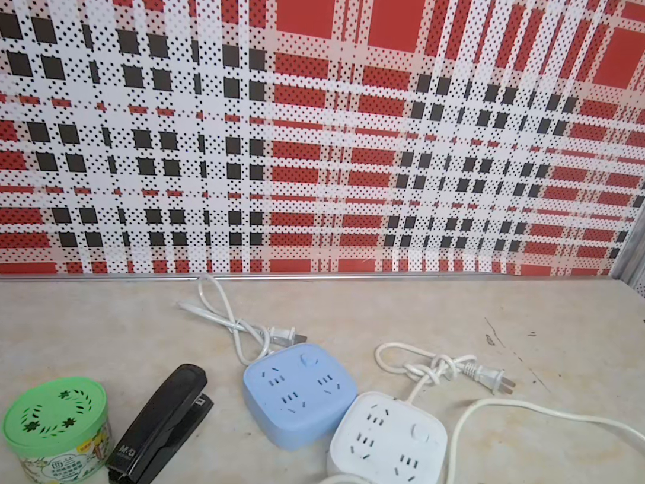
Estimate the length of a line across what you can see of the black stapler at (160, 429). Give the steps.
Real size ≈ 4.9 cm
Endpoints: (139, 412), (181, 446)
Size in pixels = √((181 − 139)² + (446 − 412)²) = 54 px
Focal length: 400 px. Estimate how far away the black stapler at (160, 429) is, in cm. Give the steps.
Depth = focal length × real size / size in pixels = 400 × 4.9 / 54 = 36.3 cm
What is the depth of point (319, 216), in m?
0.64
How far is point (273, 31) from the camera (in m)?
0.48
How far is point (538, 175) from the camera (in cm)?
69.1
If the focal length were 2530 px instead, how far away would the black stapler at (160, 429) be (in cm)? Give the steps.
Depth = focal length × real size / size in pixels = 2530 × 4.9 / 54 = 229.6 cm
